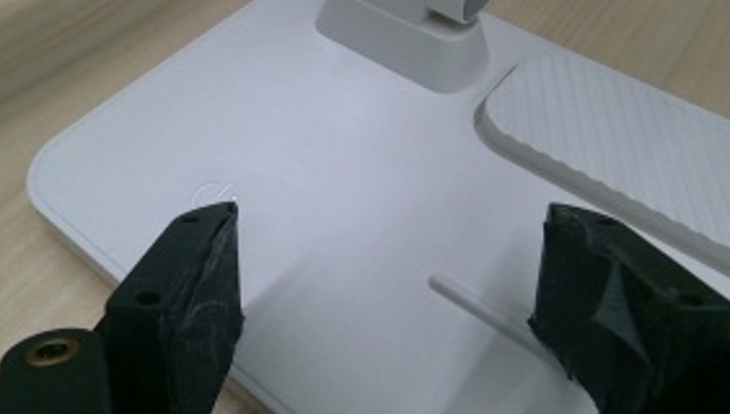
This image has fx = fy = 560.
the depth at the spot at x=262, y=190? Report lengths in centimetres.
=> I'd estimate 12.5 cm.
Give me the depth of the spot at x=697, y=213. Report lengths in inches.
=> About 4.7 in from the camera.
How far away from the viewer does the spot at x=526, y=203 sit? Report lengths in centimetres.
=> Maybe 12.4 cm.
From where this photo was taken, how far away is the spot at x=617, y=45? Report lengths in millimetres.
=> Around 189 mm.
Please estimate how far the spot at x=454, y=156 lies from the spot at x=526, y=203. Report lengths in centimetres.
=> Approximately 2.0 cm.
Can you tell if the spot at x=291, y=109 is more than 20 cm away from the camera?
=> no
